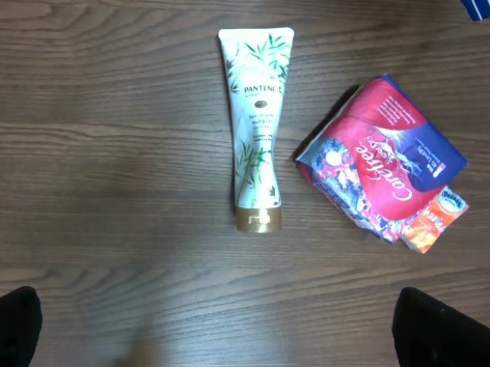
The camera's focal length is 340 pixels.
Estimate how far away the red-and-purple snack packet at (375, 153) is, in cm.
33.2
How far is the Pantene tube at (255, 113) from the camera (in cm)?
35.2
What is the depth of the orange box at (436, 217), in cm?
35.5
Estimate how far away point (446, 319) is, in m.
0.07
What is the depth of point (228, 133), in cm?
37.5
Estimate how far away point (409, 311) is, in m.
0.08
